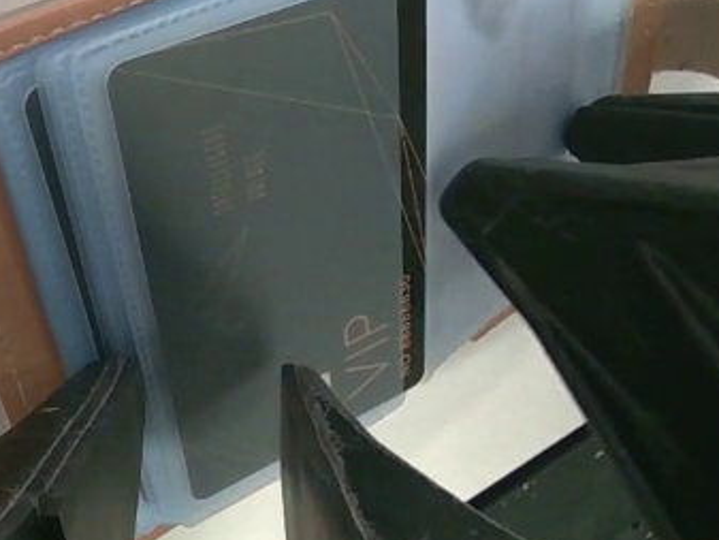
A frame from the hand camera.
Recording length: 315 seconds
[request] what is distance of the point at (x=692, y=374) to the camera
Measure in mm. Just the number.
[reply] 147
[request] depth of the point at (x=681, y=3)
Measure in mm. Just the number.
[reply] 214
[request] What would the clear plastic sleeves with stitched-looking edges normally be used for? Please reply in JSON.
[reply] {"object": "clear plastic sleeves", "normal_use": "holding and protecting cards"}
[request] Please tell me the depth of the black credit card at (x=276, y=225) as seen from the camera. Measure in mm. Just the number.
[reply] 148
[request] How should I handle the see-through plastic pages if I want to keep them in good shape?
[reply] Turn them gently by the edges and avoid creasing or tearing the thin plastic.
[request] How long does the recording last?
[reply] The recording lasts 315 seconds.
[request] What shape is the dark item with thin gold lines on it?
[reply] Rectangle with rounded corners
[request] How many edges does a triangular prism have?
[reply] Nine edges
